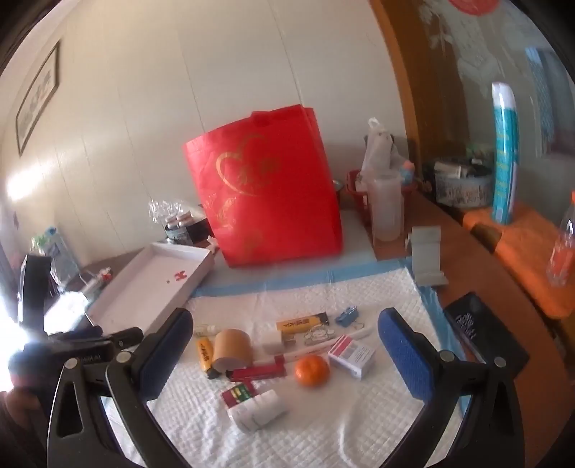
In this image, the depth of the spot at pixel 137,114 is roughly 0.70 metres.
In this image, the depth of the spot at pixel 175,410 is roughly 0.21 metres.
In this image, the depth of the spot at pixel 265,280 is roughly 0.44 metres.
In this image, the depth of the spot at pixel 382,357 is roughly 0.23 metres.
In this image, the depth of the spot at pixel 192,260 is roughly 0.52 metres.
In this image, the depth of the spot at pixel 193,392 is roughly 0.24 metres.
